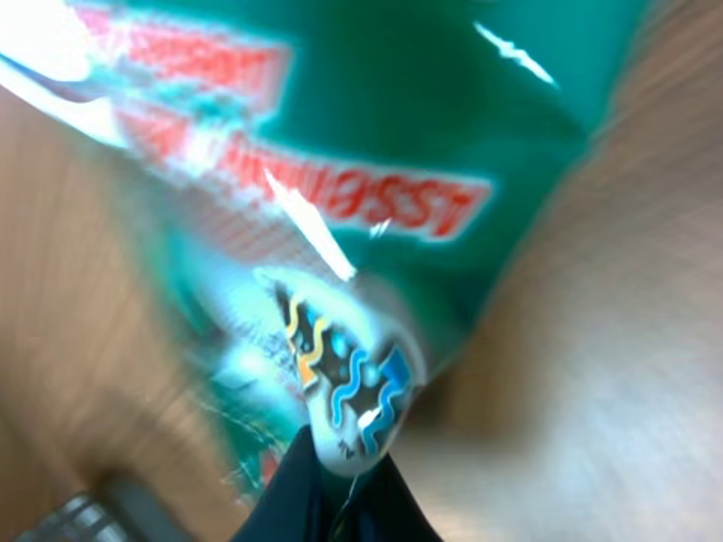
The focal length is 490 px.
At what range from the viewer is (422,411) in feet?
0.728

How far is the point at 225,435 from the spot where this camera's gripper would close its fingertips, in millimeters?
261

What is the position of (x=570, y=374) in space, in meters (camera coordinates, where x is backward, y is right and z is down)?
(-0.175, 0.073, 0.036)

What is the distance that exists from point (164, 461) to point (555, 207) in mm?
402

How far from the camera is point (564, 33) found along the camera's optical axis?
12.8 centimetres

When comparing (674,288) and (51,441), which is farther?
(51,441)

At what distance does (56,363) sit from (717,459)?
0.516 meters

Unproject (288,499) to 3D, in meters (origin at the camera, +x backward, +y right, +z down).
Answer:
(-0.064, -0.010, 0.030)

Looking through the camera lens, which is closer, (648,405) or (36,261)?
(648,405)

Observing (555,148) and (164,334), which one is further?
(164,334)

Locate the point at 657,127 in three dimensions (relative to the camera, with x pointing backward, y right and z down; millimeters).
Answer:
(-129, 77, -37)

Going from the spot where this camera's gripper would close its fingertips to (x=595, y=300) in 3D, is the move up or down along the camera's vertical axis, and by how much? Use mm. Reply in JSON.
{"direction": "up", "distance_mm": 25}

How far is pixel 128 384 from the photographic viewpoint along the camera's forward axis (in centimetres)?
39.0

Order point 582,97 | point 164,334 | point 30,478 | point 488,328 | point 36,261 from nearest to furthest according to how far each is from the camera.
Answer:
point 582,97
point 488,328
point 164,334
point 36,261
point 30,478

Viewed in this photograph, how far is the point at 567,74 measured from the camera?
0.131m

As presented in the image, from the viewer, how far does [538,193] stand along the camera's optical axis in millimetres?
149

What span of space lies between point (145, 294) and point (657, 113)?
0.286 metres

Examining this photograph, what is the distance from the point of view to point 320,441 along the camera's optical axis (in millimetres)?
79

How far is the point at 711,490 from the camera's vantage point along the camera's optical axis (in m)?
0.166

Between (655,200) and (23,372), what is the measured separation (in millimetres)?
638

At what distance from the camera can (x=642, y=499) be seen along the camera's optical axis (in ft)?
0.594

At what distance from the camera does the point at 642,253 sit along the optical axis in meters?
0.145

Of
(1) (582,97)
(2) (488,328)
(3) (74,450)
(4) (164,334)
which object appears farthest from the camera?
(3) (74,450)

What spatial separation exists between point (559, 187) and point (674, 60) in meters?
0.041

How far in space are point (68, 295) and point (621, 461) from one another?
38.5cm

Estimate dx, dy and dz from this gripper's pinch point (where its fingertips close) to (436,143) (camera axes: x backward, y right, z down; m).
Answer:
(-0.054, 0.027, -0.073)

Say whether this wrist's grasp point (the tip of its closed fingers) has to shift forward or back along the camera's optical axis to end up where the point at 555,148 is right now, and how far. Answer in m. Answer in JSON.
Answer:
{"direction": "forward", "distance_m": 0.046}
